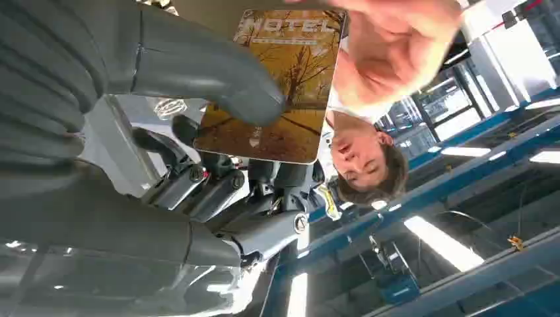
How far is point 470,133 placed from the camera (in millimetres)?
4838

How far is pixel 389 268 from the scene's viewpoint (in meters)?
1.99

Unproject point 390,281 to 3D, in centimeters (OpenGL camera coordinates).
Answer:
(74.5, -81.9, -192.1)

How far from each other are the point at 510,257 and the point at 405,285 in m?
0.85

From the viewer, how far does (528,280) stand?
2168 mm

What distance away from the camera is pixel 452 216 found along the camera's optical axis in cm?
339.0

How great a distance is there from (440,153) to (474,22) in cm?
276.8

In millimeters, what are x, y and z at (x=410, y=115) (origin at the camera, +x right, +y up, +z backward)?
(2281, 798, -4994)

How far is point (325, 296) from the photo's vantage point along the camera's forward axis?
334.1cm

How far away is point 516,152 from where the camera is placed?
3946mm

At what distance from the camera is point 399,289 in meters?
1.89

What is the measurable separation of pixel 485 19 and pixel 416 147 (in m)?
2.71

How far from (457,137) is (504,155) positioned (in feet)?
3.21

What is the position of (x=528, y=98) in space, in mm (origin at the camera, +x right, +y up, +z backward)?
(4104, 1025, -4676)

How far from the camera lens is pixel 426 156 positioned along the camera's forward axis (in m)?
4.93

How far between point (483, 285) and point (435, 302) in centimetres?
36.5

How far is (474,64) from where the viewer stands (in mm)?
4776

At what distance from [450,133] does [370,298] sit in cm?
335.7
